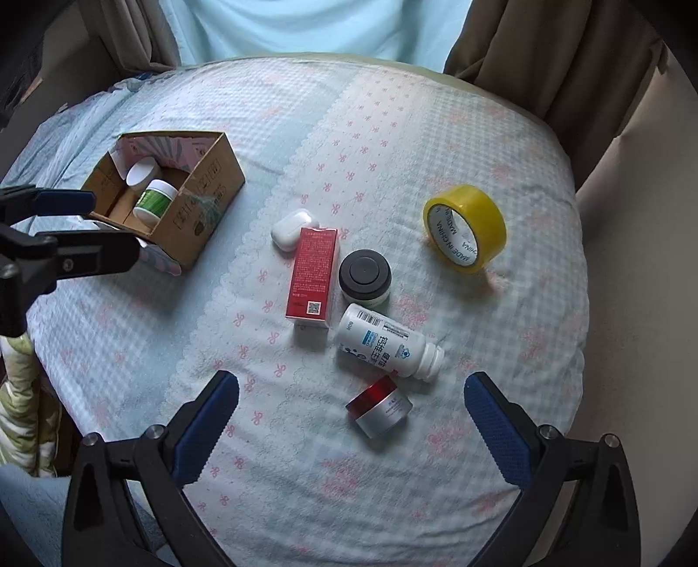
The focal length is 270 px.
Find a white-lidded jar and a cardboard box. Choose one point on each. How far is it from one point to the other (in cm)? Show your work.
White-lidded jar: pixel (369, 335), depth ≈ 24.1 cm
Cardboard box: pixel (313, 276), depth ≈ 26.8 cm
Difference in the image plane ≈ 7.8 cm
Depth difference = 26.8 - 24.1 = 2.7 cm
Total distance = √(difference in the image plane² + depth difference²) = √(7.8² + 2.7²) = 8.3 cm
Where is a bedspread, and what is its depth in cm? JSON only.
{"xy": [354, 142], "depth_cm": 37.0}
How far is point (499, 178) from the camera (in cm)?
34.8
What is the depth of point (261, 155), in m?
0.367
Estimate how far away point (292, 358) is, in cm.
27.8
